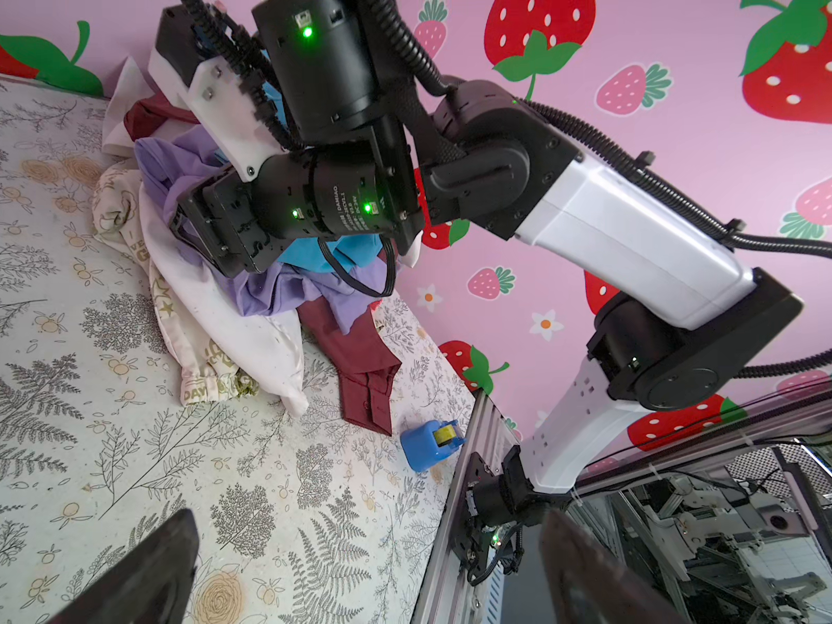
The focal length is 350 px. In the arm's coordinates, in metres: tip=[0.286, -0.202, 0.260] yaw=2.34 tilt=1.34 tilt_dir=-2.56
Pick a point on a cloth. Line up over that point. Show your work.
Cloth: at (213, 380)
Where the gripper would land: below the picture
Gap right in the picture ≈ -0.008 m
Gap up in the picture ≈ 0.177 m
Picture right, in the arm's axes = (cos(yaw), sin(yaw)) = (cos(2.34), sin(2.34)) = (-0.696, 0.718)
Picture up, in the arm's axes = (-sin(yaw), cos(yaw)) = (-0.718, -0.696)
Move = gap right × picture right + gap up × picture up = -0.008 × (-0.696, 0.718) + 0.177 × (-0.718, -0.696) = (-0.122, -0.129) m
New position = tip + move = (0.286, -0.202) + (-0.122, -0.129) = (0.164, -0.331) m
Distance to move = √((-0.122)² + (-0.129)²) = 0.178 m
Lined up before the move (within 0.02 m)? 0.178 ≥ 0.02, so no
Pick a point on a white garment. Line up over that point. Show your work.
White garment: at (262, 341)
Where the gripper would land: below the picture
Gap right in the picture ≈ 0.015 m
Gap up in the picture ≈ 0.212 m
Picture right, in the arm's axes = (cos(yaw), sin(yaw)) = (cos(2.34), sin(2.34)) = (-0.696, 0.718)
Picture up, in the arm's axes = (-sin(yaw), cos(yaw)) = (-0.718, -0.696)
Move = gap right × picture right + gap up × picture up = 0.015 × (-0.696, 0.718) + 0.212 × (-0.718, -0.696) = (-0.163, -0.137) m
New position = tip + move = (0.286, -0.202) + (-0.163, -0.137) = (0.123, -0.339) m
Distance to move = √((-0.163)² + (-0.137)²) = 0.213 m
Lined up before the move (within 0.02 m)? 0.213 ≥ 0.02, so no
